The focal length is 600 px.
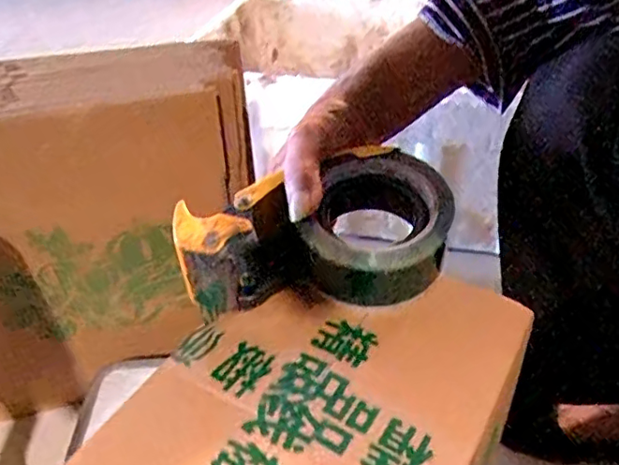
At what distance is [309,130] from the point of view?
38.5cm

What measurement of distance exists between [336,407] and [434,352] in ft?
0.230

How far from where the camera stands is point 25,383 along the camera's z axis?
2.009ft

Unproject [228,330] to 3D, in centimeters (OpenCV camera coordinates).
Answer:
(-5.1, 6.2, 37.4)

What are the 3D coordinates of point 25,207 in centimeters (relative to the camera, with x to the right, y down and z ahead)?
(-23.1, -2.0, 48.4)

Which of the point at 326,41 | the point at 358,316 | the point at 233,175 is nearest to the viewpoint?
the point at 358,316

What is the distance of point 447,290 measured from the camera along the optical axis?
0.381 metres

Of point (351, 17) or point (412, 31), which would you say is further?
point (351, 17)

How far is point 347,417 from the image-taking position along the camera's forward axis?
1.060 feet

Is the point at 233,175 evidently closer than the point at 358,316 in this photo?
No

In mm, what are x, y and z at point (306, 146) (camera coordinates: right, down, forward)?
(-2, -55, 380)

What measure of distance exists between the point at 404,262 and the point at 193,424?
14.9 cm

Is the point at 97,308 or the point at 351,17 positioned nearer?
the point at 97,308

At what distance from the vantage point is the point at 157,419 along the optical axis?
1.068 ft

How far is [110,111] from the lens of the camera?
456 mm

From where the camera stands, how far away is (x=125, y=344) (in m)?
0.628

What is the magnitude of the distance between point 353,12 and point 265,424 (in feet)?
3.133

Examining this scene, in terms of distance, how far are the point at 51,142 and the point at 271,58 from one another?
2.097 feet

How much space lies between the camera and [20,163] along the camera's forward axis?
450 mm

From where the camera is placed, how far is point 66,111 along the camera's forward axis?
1.461ft

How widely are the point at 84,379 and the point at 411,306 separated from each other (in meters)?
0.422

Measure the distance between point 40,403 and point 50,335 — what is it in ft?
0.379

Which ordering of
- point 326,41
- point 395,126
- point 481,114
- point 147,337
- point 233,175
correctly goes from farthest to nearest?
point 326,41
point 481,114
point 147,337
point 233,175
point 395,126
